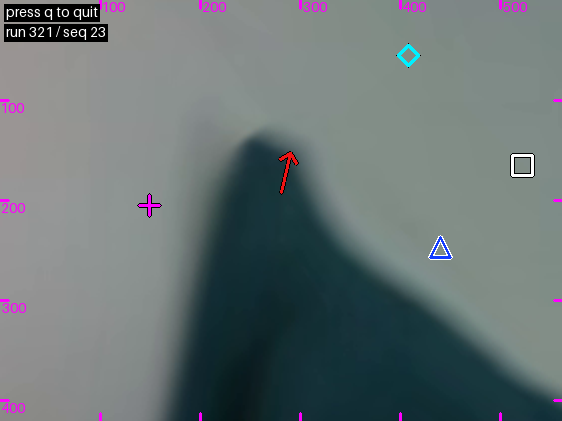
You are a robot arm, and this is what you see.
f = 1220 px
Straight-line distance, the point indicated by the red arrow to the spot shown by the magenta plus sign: 53 mm.
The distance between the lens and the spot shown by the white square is 385 mm.
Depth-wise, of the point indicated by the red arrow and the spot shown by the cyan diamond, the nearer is the point indicated by the red arrow.
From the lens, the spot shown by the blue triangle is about 322 mm away.
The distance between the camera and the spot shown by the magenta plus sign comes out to 248 mm.
